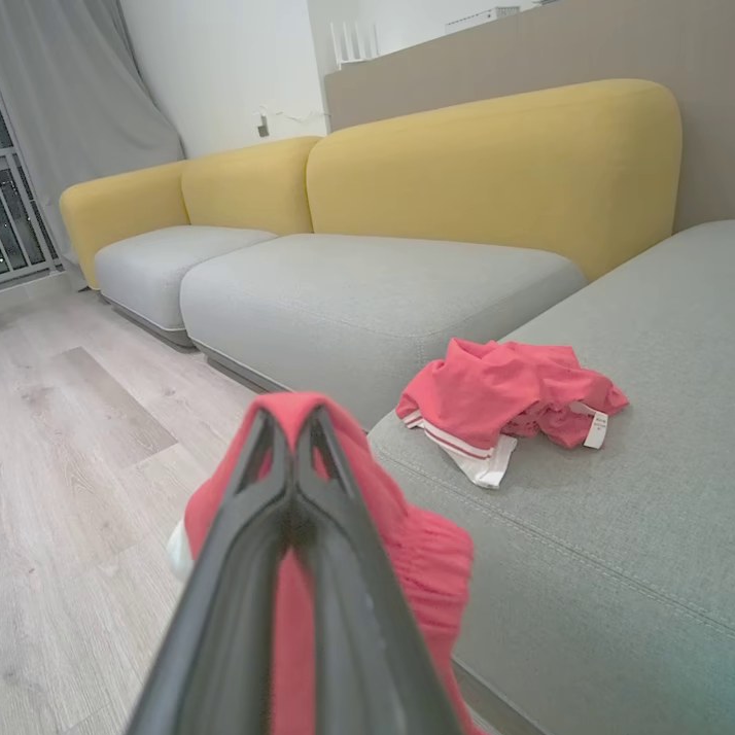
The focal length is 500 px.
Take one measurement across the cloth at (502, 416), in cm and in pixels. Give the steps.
Actual span ≈ 17.1 cm
Edge pixels: (460, 466), (562, 346)
Span in pixels = √((562 − 460)² + (466 − 346)²) = 157 px
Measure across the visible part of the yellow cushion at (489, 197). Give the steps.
Actual span ≈ 119.9 cm
Edge pixels: (314, 227), (679, 166)
Span in pixels = √((679 − 314)² + (227 − 166)²) = 370 px
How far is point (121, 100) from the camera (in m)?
3.339
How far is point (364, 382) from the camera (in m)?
1.010
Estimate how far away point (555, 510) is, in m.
0.463
